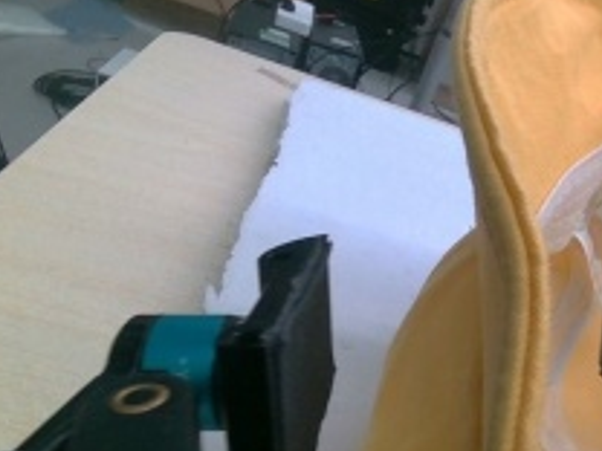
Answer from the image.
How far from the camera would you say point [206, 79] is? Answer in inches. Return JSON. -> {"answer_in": 15.7}
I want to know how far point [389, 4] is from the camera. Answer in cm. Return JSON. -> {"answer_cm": 263.8}
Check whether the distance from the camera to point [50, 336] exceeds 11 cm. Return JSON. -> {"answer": true}
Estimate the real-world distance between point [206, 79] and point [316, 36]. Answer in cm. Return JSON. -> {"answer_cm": 134.1}
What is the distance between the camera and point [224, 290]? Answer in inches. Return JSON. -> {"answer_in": 8.5}
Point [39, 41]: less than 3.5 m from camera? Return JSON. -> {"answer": true}
